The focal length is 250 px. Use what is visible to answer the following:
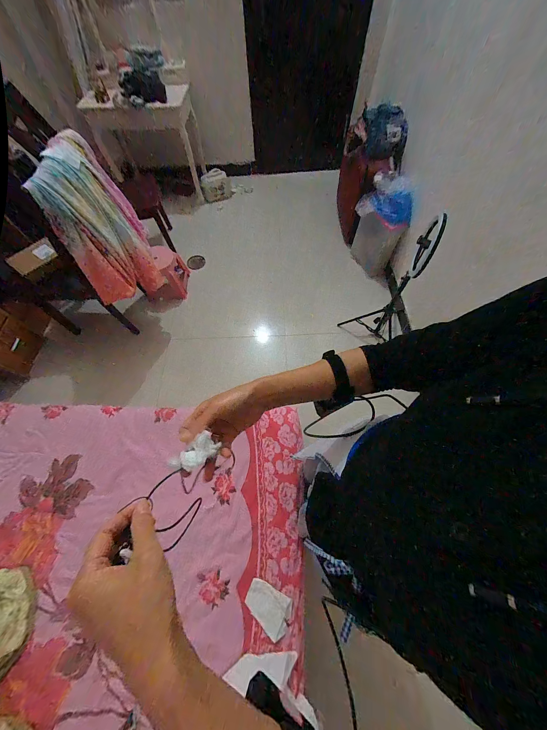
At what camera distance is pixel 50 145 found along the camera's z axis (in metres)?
1.014

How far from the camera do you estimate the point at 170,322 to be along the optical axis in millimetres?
1972

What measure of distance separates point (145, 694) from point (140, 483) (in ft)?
2.958

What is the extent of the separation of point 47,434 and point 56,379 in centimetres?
72.0

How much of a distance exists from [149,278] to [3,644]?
60.03 inches

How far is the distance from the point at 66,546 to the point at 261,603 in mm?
701

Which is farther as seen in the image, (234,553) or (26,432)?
(26,432)

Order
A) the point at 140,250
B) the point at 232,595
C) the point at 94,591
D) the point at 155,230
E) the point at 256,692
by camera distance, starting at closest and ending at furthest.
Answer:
1. the point at 94,591
2. the point at 256,692
3. the point at 232,595
4. the point at 140,250
5. the point at 155,230

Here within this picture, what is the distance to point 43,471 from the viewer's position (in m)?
0.996

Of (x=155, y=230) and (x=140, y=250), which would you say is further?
(x=155, y=230)

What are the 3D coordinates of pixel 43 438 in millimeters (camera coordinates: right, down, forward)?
(-964, 308, 1046)

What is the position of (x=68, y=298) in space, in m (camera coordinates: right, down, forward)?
(-1.251, -0.405, 1.525)

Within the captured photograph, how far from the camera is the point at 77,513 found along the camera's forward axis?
91.6 centimetres

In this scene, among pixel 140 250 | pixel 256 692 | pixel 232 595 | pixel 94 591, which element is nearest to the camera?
pixel 94 591

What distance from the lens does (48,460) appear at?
1.013 m

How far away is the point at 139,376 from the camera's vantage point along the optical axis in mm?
1901

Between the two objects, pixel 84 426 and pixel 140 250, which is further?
pixel 140 250

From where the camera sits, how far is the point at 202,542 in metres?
0.847

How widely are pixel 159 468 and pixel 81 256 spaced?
3.379 feet

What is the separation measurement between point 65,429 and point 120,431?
0.245 m

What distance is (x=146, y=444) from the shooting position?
3.292 ft

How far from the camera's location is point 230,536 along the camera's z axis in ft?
2.825

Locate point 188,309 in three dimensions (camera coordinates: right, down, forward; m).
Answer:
(-0.678, -0.444, 1.986)
